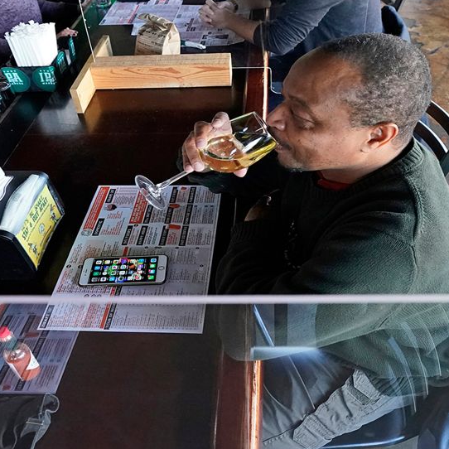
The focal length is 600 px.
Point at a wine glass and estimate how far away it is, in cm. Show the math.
Pixel: (221, 153)
Edge pixels: (142, 195), (267, 128)
Apparent size = √((267 - 142)² + (195 - 128)²) = 142 px
Real size ≈ 29.8 cm
Distance from the camera = focal length × real size / apparent size = 600 × 29.8 / 142 = 125.9 cm
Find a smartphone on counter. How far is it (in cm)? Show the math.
Pixel: (124, 270)
Edge pixels: (79, 273), (166, 267)
Apparent size = √((166 - 79)² + (273 - 267)²) = 87 px
Real size ≈ 16.7 cm
Distance from the camera = focal length × real size / apparent size = 600 × 16.7 / 87 = 115.2 cm
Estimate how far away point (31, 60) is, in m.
1.722
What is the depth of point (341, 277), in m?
0.977
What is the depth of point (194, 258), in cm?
119.0
